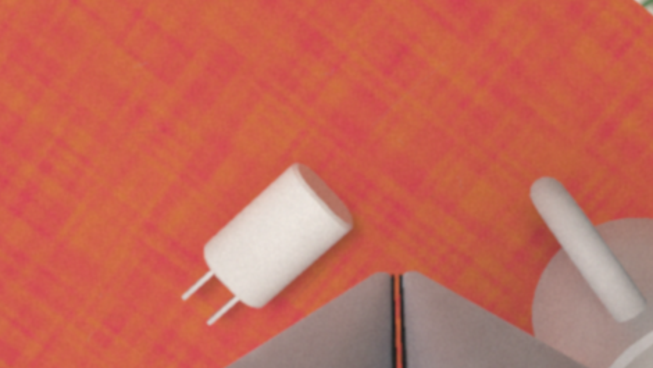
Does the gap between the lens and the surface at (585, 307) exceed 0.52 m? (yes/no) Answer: No.
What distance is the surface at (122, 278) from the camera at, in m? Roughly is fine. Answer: That's 0.29 m.
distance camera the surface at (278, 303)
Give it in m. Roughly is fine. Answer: The camera is 0.29 m from the surface at (278, 303).
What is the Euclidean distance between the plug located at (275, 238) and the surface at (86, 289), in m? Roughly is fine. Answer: approx 0.08 m
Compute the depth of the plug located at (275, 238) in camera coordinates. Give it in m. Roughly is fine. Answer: Around 0.26 m.
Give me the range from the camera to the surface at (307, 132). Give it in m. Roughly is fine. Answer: 0.27 m, roughly.
